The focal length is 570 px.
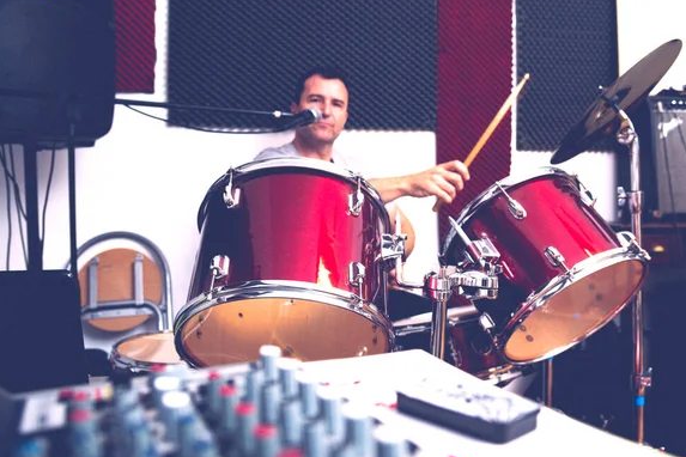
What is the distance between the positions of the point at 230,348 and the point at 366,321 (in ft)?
1.24

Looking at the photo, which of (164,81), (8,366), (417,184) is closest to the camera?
(8,366)

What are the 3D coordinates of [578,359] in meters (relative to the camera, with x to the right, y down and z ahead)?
(1.10, 0.61, 2.68)

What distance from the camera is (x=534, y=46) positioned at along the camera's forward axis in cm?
331

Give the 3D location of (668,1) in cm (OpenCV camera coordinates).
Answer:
(198, -138, 350)

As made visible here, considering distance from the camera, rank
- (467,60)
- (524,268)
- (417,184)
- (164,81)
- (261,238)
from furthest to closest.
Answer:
(467,60) > (164,81) > (417,184) > (524,268) > (261,238)

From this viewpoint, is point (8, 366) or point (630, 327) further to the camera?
point (630, 327)

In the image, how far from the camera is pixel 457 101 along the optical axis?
10.3 feet

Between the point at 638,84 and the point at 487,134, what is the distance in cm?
53

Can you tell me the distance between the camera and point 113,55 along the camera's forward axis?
75.7 inches

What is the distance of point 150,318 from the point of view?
8.55 ft

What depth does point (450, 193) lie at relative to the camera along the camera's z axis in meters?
1.89

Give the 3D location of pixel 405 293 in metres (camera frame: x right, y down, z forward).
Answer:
(0.25, 0.27, 2.33)

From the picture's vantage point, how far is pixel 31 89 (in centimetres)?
175

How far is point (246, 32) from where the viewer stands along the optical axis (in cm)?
274

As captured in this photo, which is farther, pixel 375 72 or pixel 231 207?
pixel 375 72

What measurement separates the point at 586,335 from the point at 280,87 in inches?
69.6

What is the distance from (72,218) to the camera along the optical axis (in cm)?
184

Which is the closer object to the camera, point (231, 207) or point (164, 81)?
point (231, 207)

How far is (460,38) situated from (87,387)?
2.98 meters

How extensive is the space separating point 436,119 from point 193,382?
2.74 meters

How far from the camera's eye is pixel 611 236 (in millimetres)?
1719

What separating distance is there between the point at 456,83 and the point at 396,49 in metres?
0.39
